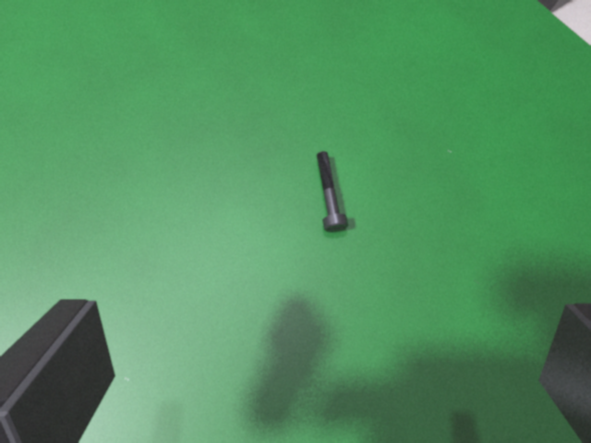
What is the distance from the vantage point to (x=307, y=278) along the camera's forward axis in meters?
0.176

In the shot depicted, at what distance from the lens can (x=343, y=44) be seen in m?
0.228

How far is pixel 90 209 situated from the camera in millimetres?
178

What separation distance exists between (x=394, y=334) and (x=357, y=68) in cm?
14.5

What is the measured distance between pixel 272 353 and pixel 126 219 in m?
0.089

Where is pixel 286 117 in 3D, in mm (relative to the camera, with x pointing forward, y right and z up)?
(206, -5, 54)

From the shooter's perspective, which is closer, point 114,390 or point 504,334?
point 114,390

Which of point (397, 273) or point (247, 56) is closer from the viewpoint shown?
point (397, 273)

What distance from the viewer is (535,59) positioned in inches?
9.34

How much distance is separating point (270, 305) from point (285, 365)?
0.082 feet

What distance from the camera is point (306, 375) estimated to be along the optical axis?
16.1 cm

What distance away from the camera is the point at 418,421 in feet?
0.518

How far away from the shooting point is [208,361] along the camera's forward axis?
159 millimetres

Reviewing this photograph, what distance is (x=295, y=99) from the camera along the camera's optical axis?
0.692 feet

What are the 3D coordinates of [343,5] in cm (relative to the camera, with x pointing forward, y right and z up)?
(24.0, 3.0, 13.2)

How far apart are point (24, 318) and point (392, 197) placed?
170 mm

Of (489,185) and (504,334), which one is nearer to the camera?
(504,334)

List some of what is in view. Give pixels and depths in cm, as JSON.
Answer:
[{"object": "bolt", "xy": [330, 197], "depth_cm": 18.2}]
